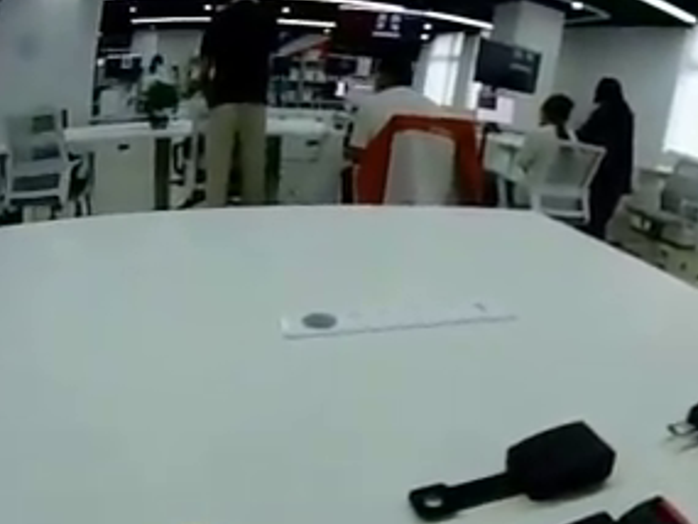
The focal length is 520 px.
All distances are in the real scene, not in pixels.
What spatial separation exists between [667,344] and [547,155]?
102.98 inches

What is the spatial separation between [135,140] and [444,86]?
3979 millimetres

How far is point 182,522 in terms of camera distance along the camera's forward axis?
294 mm

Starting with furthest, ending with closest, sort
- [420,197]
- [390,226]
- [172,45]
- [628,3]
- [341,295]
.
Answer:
[172,45] → [628,3] → [420,197] → [390,226] → [341,295]

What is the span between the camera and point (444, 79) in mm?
5701

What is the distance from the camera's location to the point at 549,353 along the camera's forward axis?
0.527 meters

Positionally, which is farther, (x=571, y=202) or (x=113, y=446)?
(x=571, y=202)

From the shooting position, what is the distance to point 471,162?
96.01 inches

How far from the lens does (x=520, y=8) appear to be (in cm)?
557.4

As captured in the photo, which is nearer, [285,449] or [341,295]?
[285,449]

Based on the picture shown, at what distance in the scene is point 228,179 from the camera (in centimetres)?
274.1

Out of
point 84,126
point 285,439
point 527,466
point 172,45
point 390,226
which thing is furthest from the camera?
point 172,45

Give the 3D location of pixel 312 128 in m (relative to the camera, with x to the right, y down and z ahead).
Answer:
(-0.262, -0.840, 3.246)

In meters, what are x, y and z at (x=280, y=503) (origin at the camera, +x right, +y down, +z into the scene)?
(-0.053, 0.155, 0.317)

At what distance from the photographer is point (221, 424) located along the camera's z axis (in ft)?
1.291

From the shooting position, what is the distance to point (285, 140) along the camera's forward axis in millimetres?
3221

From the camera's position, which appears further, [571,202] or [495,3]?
[495,3]

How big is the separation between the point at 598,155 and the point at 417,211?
2.281 metres

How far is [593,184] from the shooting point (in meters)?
3.134

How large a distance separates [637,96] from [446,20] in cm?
245.7

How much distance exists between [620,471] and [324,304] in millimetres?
391

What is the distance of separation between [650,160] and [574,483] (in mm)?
5637

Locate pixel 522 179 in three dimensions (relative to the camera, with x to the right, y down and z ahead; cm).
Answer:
(103.8, -51.3, 301.1)
